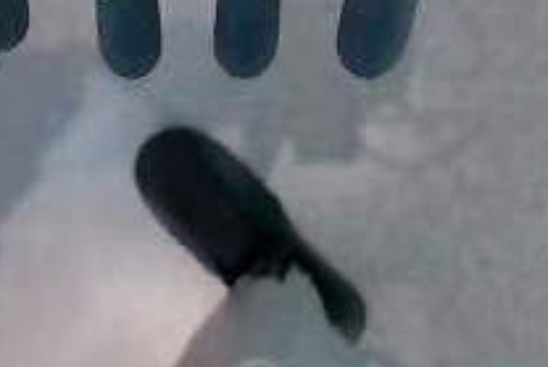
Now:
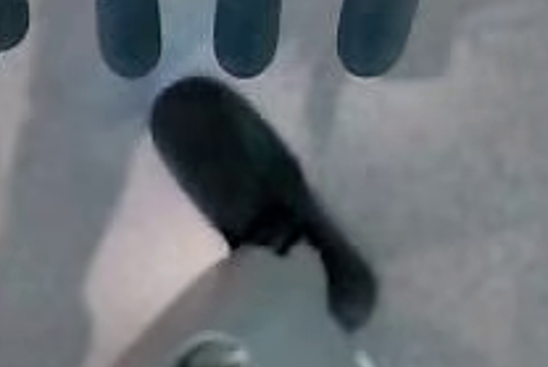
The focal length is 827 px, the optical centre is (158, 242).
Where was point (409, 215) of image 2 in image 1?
[385, 234]
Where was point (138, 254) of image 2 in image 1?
[132, 301]
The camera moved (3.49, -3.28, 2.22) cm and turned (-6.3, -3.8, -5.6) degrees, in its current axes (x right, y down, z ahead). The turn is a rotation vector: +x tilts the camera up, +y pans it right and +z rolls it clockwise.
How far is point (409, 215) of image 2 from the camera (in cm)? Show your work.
Same point in image 1: (385, 234)
Lens distortion: small
Corrected for the turn = (385, 234) rotated by (6.3, 3.8, 5.6) degrees = (451, 167)
Disparity in y = 167 - 215 = -48 px
Pixels from centre = 167 - 242 = -75 px
Depth = (focal length * move down - pixels from centre * move ahead) / disparity = (827 * (-3.28) - (-75) * 2.22) / (-48) = (-2712.56 - (-166.5)) / (-48) = -2546.06 / (-48) = 53.0 cm
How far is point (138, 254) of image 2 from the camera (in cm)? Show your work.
Same point in image 1: (132, 301)
Lens distortion: small
Corrected for the turn = (132, 301) rotated by (6.3, 3.8, 5.6) degrees = (186, 210)
Disparity in x = 186 - 138 = 48 px
Pixels from centre = 186 - 158 = 28 px
Depth = (focal length * move right - pixels from centre * move ahead) / disparity = (827 * 3.49 - 28 * 2.22) / 48 = (2886.23 - 62.16) / 48 = 2824.07 / 48 = 58.8 cm
